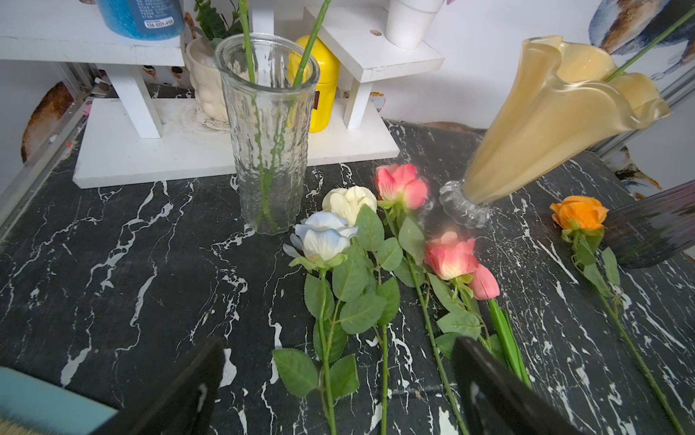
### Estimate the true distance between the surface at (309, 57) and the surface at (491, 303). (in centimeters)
32.7 centimeters

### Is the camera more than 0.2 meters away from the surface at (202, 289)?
Yes

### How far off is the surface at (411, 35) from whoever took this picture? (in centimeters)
32.1 centimeters

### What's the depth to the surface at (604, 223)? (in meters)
0.454 meters

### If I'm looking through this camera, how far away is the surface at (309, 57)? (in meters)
0.202 meters

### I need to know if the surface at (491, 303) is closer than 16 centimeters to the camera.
No

